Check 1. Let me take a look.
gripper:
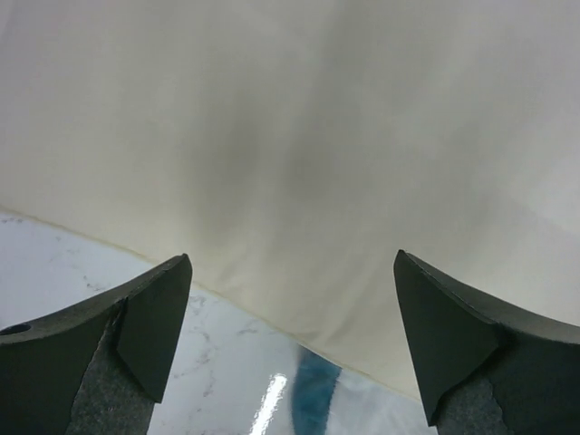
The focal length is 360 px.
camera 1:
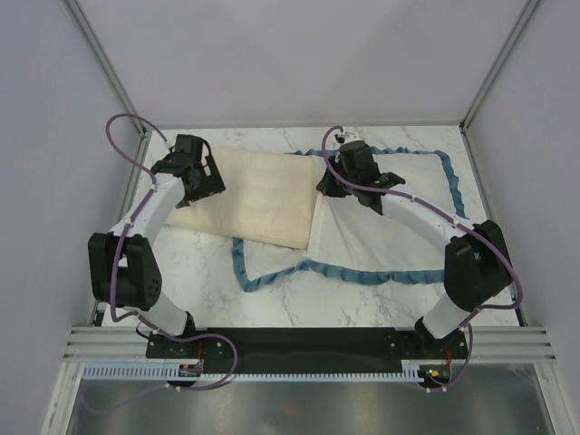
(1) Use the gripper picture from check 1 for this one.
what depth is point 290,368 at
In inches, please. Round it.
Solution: 12
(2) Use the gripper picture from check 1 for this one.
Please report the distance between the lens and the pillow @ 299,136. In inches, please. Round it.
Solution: 10
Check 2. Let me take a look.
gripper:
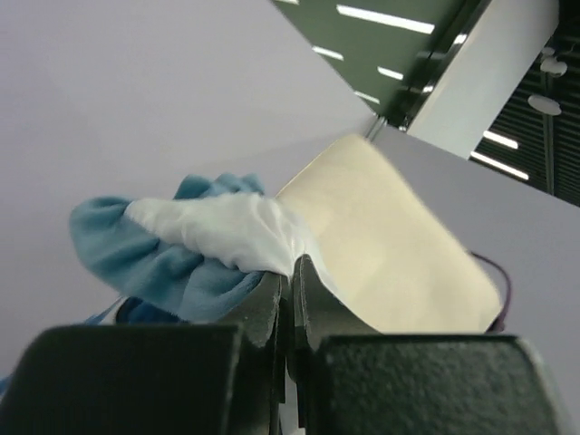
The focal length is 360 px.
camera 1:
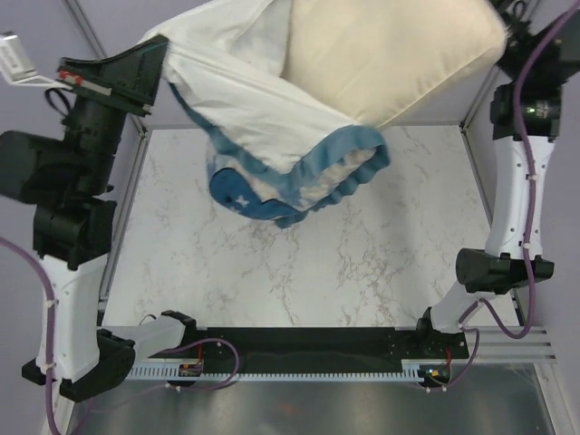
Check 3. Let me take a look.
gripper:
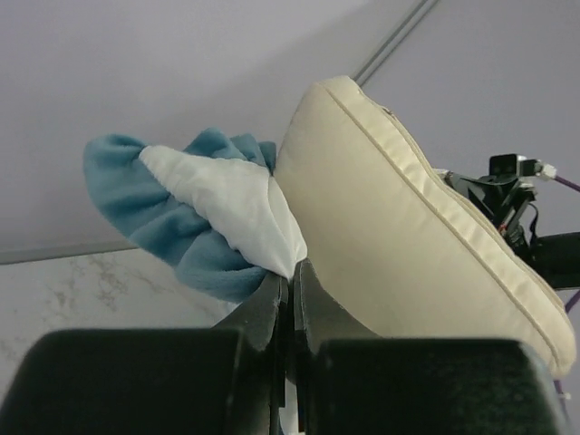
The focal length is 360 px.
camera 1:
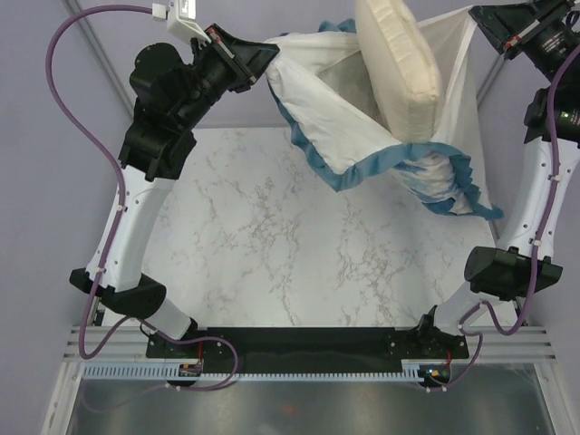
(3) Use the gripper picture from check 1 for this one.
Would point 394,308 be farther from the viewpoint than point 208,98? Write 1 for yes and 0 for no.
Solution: 1
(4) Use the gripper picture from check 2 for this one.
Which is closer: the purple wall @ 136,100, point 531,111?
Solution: purple wall @ 136,100
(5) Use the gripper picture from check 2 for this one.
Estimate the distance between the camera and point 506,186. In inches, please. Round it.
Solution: 33
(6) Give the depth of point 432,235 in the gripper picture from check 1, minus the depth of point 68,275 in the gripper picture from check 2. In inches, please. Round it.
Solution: -15
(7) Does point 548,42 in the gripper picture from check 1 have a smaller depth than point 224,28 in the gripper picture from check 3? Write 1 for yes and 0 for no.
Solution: 1
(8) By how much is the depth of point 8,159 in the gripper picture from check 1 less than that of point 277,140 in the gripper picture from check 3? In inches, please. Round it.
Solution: 24
